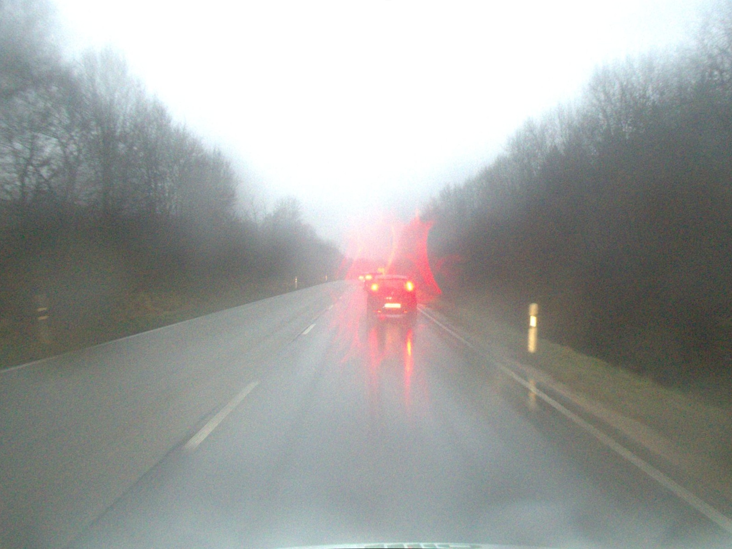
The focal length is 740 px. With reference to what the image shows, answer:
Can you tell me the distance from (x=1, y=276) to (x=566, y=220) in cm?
2076

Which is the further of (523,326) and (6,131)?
(6,131)

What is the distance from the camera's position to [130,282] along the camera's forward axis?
31.4 meters

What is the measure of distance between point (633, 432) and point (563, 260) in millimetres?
19268

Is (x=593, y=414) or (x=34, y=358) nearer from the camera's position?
(x=593, y=414)

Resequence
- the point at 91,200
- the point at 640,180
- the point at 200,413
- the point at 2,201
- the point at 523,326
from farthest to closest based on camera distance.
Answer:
the point at 91,200, the point at 640,180, the point at 2,201, the point at 523,326, the point at 200,413

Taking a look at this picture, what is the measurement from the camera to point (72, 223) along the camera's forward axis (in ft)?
88.1

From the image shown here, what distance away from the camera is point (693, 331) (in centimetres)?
1794

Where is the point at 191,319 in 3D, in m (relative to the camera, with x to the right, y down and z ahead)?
(-5.41, 1.33, 23.15)

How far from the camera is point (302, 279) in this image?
6465 cm

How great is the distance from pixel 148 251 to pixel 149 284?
8.97 ft

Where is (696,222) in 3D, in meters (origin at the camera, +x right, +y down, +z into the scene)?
(8.53, -1.28, 18.85)

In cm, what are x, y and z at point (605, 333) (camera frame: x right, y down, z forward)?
(728, 172, 2235)

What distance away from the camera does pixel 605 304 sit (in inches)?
850

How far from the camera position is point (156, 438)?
683 cm

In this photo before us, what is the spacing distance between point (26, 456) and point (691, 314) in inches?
578

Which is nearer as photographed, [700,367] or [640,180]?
[700,367]

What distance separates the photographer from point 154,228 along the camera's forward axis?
37.1 m

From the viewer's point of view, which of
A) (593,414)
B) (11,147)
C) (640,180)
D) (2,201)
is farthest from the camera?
(11,147)

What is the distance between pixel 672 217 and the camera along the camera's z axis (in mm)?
19700

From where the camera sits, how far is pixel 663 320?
18.5 metres

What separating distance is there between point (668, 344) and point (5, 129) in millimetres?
20067

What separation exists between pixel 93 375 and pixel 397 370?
535 inches
